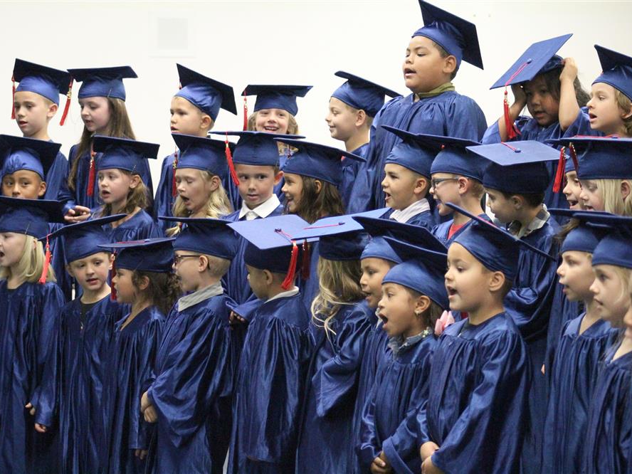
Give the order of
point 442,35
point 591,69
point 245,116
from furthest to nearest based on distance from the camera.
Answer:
point 591,69 > point 245,116 > point 442,35

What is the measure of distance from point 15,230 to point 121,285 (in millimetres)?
1289

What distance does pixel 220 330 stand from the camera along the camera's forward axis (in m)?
9.62

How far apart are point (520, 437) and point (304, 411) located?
1.97 meters

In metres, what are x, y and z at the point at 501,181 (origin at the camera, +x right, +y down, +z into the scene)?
(0.71, -0.21, 8.31)

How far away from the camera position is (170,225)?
1183 cm

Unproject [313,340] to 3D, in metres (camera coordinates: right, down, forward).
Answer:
(-0.01, 0.44, 9.14)

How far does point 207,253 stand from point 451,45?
1.60 m

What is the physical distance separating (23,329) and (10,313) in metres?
0.12

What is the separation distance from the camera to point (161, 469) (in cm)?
944

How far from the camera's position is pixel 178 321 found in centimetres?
969

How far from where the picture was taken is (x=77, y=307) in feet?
35.8

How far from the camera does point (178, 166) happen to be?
36.3ft

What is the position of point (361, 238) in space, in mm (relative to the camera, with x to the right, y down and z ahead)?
(190, 7, 8971)

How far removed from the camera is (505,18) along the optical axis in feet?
54.5

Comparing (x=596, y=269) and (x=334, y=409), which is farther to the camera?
(x=334, y=409)

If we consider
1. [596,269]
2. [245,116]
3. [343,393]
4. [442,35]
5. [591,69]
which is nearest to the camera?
[596,269]

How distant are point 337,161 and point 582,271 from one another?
3.29 m

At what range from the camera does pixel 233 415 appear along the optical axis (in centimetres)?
956

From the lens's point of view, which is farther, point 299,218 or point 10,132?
point 10,132

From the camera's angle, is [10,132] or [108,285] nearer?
[108,285]

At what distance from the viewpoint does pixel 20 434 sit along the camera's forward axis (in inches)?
434

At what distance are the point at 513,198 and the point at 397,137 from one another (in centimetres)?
213
